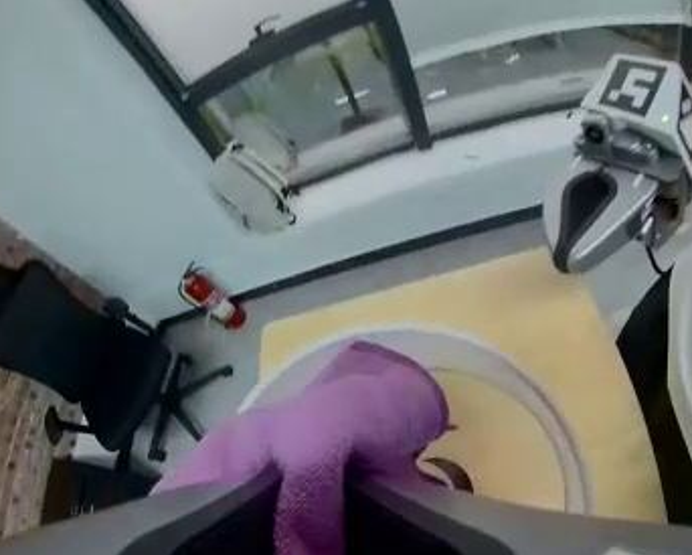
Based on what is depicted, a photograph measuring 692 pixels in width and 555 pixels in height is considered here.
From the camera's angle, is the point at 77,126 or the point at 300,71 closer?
the point at 77,126

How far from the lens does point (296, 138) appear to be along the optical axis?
4.761 ft

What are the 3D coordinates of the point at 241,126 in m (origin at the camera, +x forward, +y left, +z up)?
(1.359, 0.479, 0.739)

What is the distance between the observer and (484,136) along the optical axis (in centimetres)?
136.7

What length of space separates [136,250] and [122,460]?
1237mm

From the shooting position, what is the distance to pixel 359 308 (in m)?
0.580

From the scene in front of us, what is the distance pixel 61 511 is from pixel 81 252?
1350 mm

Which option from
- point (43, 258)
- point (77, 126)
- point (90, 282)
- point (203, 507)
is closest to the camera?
point (203, 507)

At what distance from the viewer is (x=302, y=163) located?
155.2 centimetres

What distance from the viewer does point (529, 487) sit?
32.1 centimetres

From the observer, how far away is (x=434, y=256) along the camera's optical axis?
1.541 m

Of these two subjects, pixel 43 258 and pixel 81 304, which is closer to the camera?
pixel 81 304

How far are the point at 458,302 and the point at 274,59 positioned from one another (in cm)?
121.4

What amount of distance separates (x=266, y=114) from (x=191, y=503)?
155.4 cm

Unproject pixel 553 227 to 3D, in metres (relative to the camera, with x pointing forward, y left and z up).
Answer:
(0.241, -0.176, 0.045)

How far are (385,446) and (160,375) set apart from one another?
4.103ft

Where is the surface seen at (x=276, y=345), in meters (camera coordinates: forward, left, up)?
(0.597, 0.141, -0.138)

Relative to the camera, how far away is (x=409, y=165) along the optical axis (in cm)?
140.5

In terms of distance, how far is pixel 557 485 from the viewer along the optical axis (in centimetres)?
30.9

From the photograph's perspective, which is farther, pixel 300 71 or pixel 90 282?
pixel 90 282

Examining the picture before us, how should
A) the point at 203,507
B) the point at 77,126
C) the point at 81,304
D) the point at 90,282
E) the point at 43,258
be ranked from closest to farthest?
1. the point at 203,507
2. the point at 77,126
3. the point at 81,304
4. the point at 43,258
5. the point at 90,282

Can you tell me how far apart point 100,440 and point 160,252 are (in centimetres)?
97.8

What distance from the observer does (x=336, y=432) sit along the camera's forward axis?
9.5cm
